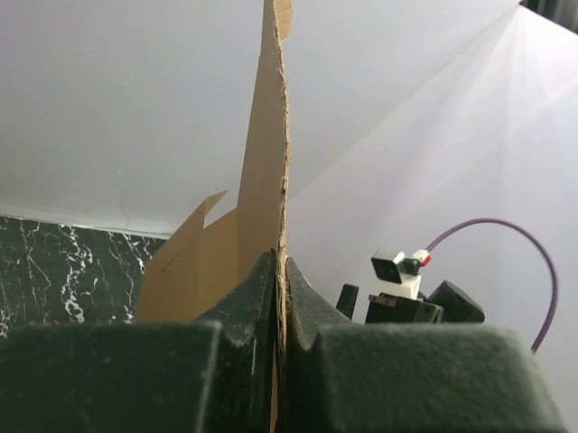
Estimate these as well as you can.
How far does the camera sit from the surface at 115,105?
552 millimetres.
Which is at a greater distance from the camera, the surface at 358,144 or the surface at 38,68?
The surface at 358,144.
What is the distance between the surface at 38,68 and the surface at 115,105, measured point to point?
113 millimetres.
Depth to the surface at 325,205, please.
1014 millimetres.
